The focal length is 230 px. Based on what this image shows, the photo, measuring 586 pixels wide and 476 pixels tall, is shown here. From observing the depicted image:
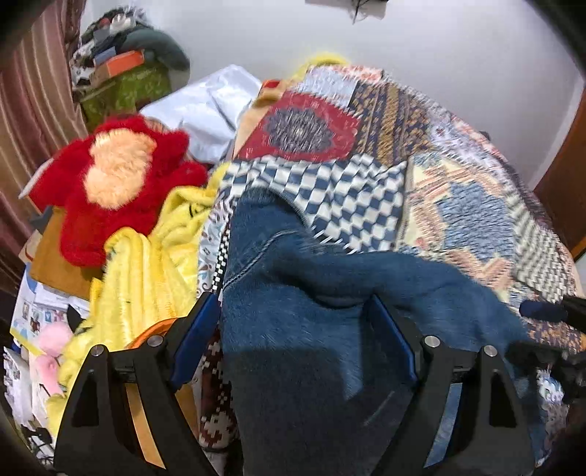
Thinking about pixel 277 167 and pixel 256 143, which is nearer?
pixel 277 167

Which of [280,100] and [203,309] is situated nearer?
[203,309]

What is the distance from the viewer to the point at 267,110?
0.362 meters

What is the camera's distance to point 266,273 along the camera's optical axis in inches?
4.92

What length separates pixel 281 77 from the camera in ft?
3.606

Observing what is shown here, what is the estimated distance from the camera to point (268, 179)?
23.0cm

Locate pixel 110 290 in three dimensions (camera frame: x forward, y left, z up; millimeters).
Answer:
(144, 161, -48)

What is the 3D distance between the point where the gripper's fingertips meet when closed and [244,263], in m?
0.035

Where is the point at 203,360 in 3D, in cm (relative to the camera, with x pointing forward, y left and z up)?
(13.0, 6.3, -8.7)

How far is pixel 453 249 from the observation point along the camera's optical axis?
21.2 cm

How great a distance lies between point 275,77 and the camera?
1104mm

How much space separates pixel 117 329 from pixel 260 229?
13.6cm

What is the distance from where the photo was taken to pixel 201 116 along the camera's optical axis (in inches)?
18.50

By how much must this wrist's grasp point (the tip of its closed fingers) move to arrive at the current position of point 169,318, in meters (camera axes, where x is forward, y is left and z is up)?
(0.011, 0.092, -0.026)

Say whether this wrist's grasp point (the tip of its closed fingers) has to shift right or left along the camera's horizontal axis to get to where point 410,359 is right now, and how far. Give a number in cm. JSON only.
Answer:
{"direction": "right", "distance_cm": 4.2}

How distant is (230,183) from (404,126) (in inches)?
14.40

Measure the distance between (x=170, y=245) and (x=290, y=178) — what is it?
167mm

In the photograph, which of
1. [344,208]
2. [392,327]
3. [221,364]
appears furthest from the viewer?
[344,208]

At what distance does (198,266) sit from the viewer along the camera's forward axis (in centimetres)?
17.6

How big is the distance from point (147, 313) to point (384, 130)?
1.461 ft

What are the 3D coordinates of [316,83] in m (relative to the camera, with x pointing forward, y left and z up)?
(0.397, -0.048, 0.322)

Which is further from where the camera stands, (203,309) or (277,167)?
(277,167)

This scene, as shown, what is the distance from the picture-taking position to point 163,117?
1.336 ft

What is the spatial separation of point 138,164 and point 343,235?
0.308 metres

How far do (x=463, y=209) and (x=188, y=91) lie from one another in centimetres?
75.3

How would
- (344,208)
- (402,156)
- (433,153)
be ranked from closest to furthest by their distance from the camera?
(344,208) < (433,153) < (402,156)

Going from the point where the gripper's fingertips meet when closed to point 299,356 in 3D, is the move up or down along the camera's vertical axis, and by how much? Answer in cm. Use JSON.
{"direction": "down", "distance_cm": 2.3}
